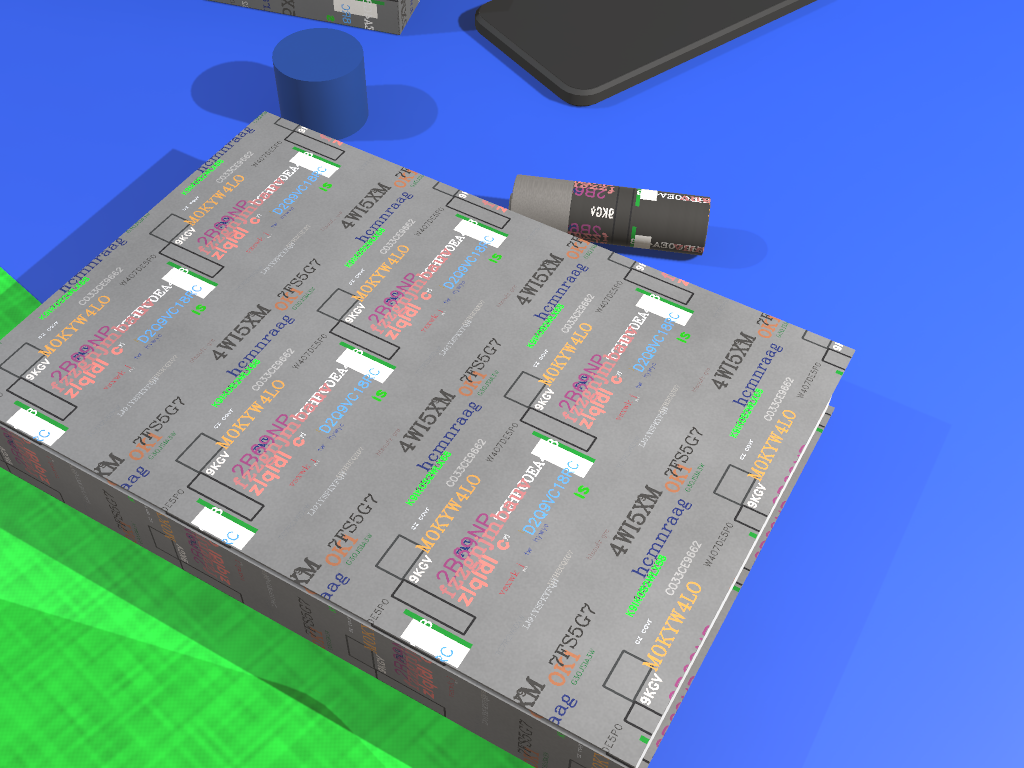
The range offset of the cylinder located at [322, 81] beyond the spot at pixel [331, 325] is 8 centimeters.
The distance between the lens and the spot at pixel [171, 27] is 53 centimeters.
The distance separating the battery located at [615, 213] and the cylinder located at [322, 81] is roughly 12 centimeters.
